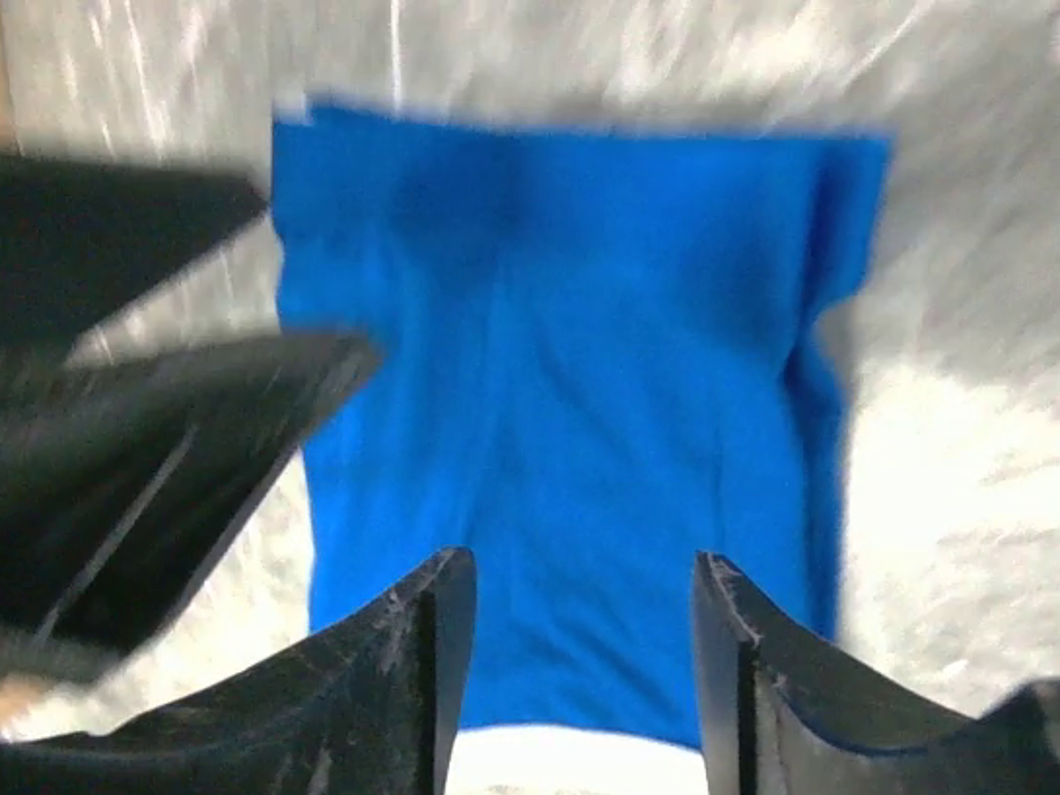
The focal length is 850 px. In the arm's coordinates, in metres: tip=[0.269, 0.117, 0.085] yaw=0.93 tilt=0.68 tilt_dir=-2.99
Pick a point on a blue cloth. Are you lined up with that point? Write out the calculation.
Blue cloth: at (586, 276)
Where the gripper would land if lowered vertically: (738, 439)
Gap right in the picture ≈ -0.042 m
Gap up in the picture ≈ 0.035 m
Picture right, in the arm's axes = (cos(yaw), sin(yaw)) = (cos(0.93), sin(0.93)) = (0.598, 0.802)
Picture up, in the arm's axes = (-sin(yaw), cos(yaw)) = (-0.802, 0.598)
Move = gap right · picture right + gap up · picture up = -0.042 · (0.598, 0.802) + 0.035 · (-0.802, 0.598) = (-0.053, -0.013) m
Goal = tip + move = (0.269, 0.117) + (-0.053, -0.013) = (0.216, 0.104) m
Length of the move = √((-0.053)² + (-0.013)²) = 0.055 m
Lined up (within 0.02 m)? 0.055 ≥ 0.02, so no
